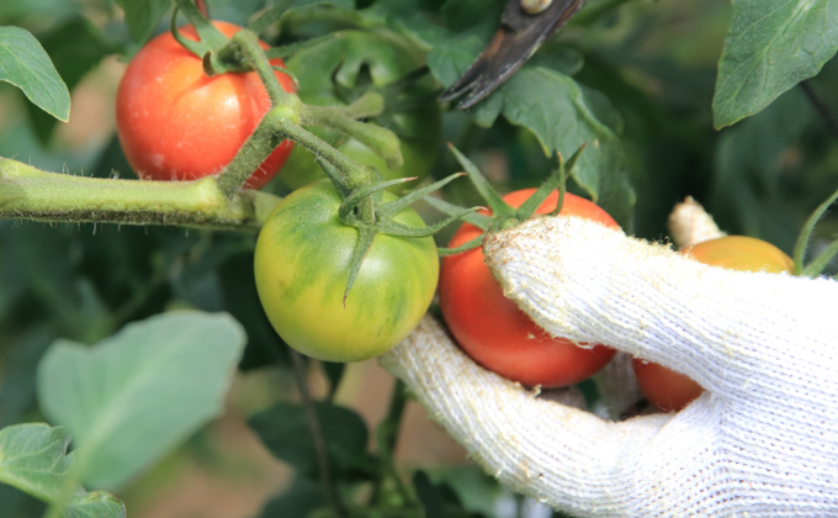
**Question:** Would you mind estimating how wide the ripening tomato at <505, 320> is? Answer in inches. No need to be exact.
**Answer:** 2 in

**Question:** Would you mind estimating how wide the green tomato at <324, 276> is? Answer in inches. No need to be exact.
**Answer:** 2 in

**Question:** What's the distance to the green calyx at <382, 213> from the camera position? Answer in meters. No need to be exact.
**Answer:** About 0.25 m.

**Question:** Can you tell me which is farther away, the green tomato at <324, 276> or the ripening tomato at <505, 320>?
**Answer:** I'd go with the ripening tomato.

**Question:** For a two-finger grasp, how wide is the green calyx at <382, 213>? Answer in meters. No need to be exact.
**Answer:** Somewhere near 0.04 m.

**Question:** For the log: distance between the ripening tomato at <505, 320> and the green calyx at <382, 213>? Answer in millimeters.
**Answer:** roughly 63 mm

